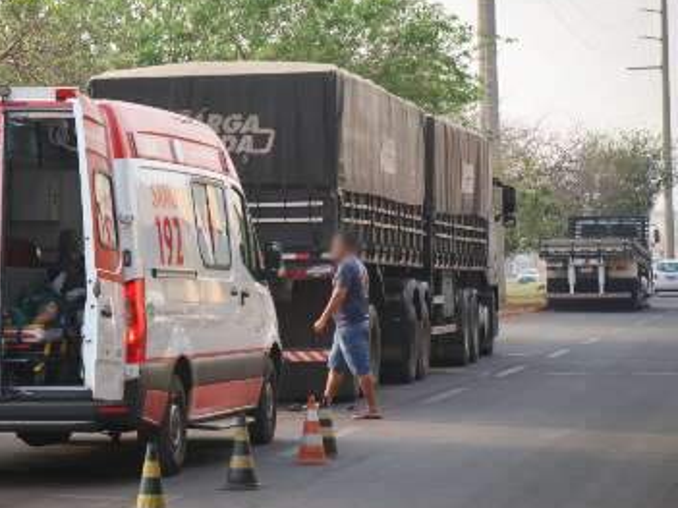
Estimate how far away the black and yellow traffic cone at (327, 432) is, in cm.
1642.2
